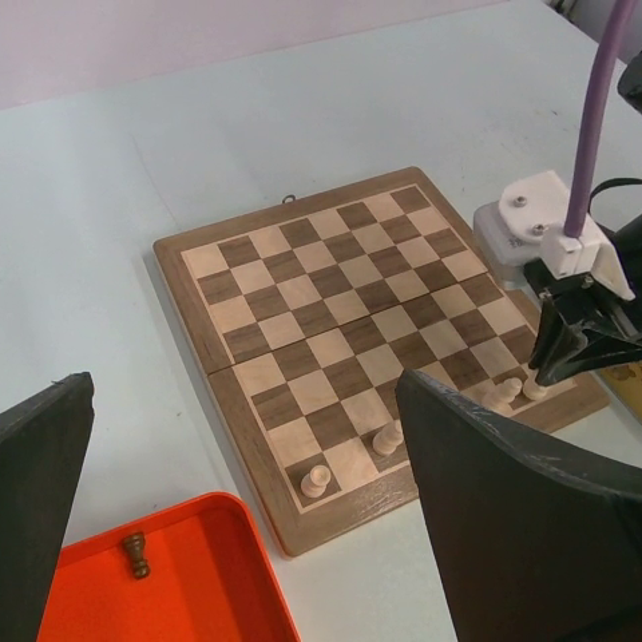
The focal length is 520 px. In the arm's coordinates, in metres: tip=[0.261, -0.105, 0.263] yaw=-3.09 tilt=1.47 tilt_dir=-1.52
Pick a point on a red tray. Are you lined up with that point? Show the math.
Red tray: at (210, 587)
Going straight down, the gripper lands at: (235, 551)
Gap right in the picture ≈ -0.016 m
Gap up in the picture ≈ -0.023 m
Picture right, in the arm's axes = (cos(yaw), sin(yaw)) = (cos(-3.09), sin(-3.09)) = (-0.999, -0.052)
Picture up, in the arm's axes = (-sin(yaw), cos(yaw)) = (0.052, -0.999)
Move = gap right × picture right + gap up × picture up = -0.016 × (-0.999, -0.052) + (-0.023) × (0.052, -0.999) = (0.015, 0.024) m
Goal = tip + move = (0.261, -0.105) + (0.015, 0.024) = (0.276, -0.081) m
Length of the move = √(0.015² + 0.024²) = 0.028 m
Lined up (within 0.02 m)? 0.028 ≥ 0.02, so no
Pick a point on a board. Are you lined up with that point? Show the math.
Board: at (320, 294)
Going straight down, the gripper lands at: (235, 551)
Gap right in the picture ≈ 0.069 m
Gap up in the picture ≈ 0.200 m
Picture right, in the arm's axes = (cos(yaw), sin(yaw)) = (cos(-3.09), sin(-3.09)) = (-0.999, -0.052)
Picture up, in the arm's axes = (-sin(yaw), cos(yaw)) = (0.052, -0.999)
Move = gap right × picture right + gap up × picture up = 0.069 × (-0.999, -0.052) + 0.200 × (0.052, -0.999) = (-0.059, -0.203) m
Goal = tip + move = (0.261, -0.105) + (-0.059, -0.203) = (0.202, -0.308) m
Length of the move = √((-0.059)² + (-0.203)²) = 0.211 m
Lined up (within 0.02 m)? 0.211 ≥ 0.02, so no
